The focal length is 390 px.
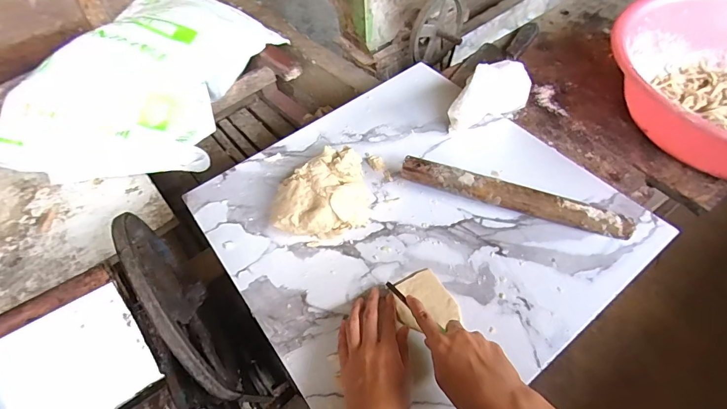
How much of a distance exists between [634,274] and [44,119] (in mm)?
1101

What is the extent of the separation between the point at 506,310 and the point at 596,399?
99.8 cm

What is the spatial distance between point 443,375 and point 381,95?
1.605 ft

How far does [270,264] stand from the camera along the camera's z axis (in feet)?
1.708

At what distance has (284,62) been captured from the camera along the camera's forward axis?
1.035 metres

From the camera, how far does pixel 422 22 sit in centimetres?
97.9

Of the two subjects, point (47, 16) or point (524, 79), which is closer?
point (524, 79)

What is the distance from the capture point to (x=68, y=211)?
85.6 cm

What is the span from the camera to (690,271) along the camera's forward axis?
141.5 centimetres

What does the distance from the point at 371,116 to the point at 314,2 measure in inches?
48.94

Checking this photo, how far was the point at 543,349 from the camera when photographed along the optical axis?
0.433 m

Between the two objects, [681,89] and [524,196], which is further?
[681,89]

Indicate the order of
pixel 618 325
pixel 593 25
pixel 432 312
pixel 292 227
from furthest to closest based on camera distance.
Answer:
pixel 618 325 → pixel 593 25 → pixel 292 227 → pixel 432 312

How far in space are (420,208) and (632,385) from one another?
1.012 metres

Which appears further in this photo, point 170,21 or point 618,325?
point 618,325

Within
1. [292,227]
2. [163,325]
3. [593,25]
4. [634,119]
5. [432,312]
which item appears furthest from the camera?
[593,25]

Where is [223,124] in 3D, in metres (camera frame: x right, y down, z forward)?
(-0.447, -0.256, 1.239)

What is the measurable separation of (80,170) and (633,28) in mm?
1136

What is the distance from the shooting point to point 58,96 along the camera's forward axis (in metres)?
0.826

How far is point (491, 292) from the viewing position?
0.477m

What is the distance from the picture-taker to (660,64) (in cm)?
69.0

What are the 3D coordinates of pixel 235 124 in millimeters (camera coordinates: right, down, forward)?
(-413, -259, 1250)

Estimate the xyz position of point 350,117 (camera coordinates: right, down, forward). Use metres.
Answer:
(-0.023, -0.152, 0.671)
